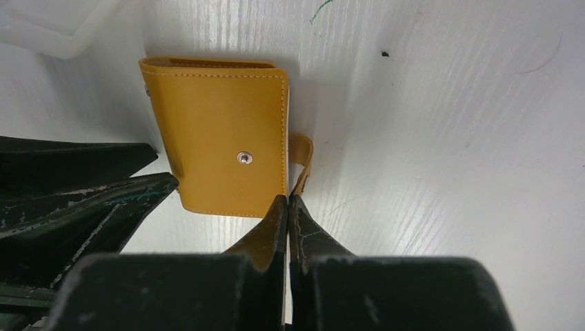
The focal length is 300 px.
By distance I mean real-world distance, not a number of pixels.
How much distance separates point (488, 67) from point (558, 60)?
0.027 metres

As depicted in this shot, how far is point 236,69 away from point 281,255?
103 millimetres

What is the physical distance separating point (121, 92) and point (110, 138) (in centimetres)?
4.0

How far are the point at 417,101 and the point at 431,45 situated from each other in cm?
2.8

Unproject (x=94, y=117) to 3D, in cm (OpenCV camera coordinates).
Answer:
(-12.9, -3.2, 19.3)

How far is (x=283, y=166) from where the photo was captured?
17.7cm

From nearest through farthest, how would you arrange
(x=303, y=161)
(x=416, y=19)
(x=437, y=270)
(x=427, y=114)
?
(x=437, y=270)
(x=416, y=19)
(x=427, y=114)
(x=303, y=161)

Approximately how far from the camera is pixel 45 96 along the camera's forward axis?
7.47 inches

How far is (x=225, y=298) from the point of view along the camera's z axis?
0.103 ft

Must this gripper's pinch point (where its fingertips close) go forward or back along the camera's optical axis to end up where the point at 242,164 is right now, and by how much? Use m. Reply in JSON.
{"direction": "forward", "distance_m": 0.030}

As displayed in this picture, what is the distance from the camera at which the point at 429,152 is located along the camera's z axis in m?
0.169

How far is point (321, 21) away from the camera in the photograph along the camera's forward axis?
0.450 feet

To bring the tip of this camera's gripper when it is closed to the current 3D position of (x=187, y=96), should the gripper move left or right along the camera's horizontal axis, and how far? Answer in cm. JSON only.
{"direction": "left", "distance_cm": 5.3}

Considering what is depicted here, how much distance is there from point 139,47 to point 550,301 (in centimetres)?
33.8

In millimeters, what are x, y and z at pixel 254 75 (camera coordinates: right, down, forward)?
(-18, -45, 148)

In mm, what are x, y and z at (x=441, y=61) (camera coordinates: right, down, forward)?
(71, -49, 139)

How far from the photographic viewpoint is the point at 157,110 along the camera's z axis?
16.7 cm

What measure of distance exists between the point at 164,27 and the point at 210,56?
26 millimetres

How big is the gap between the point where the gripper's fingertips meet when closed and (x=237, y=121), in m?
0.051

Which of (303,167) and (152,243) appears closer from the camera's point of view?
(303,167)

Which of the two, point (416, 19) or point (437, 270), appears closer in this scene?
point (437, 270)

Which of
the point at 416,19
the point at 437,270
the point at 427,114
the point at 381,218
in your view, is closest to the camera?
the point at 437,270

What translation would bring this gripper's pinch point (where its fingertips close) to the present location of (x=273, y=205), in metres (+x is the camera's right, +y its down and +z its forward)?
(-0.006, -0.001, -0.028)

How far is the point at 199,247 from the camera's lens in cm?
26.3

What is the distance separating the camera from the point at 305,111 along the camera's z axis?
0.546ft

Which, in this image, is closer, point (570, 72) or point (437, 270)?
point (437, 270)

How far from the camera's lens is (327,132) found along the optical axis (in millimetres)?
172
